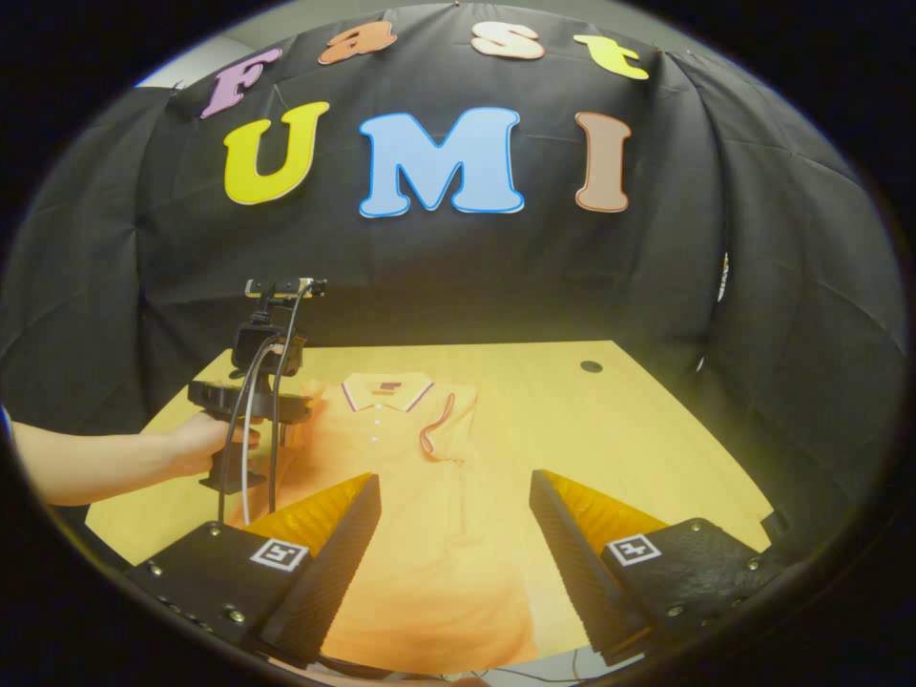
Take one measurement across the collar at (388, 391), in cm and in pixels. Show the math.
Actual size ≈ 15.7 cm
Edges: (345, 393), (427, 391)
Apparent size = √((427 - 345)² + (393 - 391)²) = 82 px
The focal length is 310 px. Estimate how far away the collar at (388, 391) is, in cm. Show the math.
Depth = focal length · actual size / apparent size = 310 · 15.7 / 82 = 59.4 cm
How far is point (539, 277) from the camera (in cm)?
68.8
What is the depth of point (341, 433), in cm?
45.2
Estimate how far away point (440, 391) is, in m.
0.577
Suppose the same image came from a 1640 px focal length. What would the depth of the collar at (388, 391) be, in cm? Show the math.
Depth = focal length · actual size / apparent size = 1640 · 15.7 / 82 = 314.0 cm
